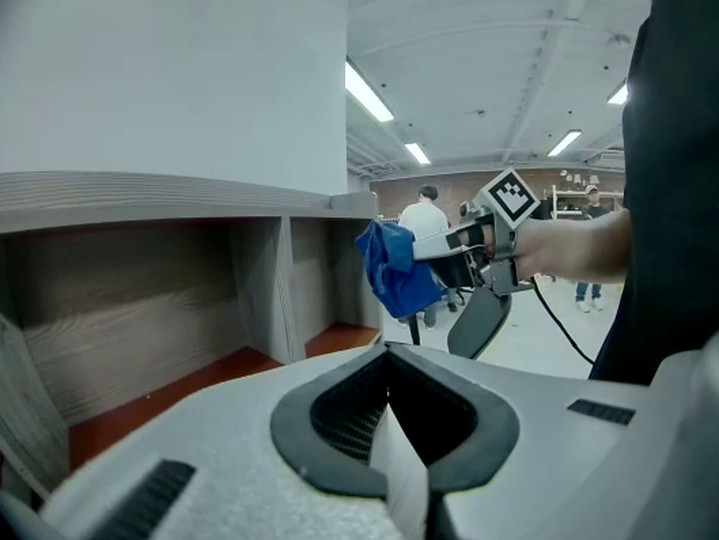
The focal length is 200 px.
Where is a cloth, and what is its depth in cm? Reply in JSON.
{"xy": [394, 265], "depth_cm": 22.8}
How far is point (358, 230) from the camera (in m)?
0.477
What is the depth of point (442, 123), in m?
3.081
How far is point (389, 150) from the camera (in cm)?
410.5
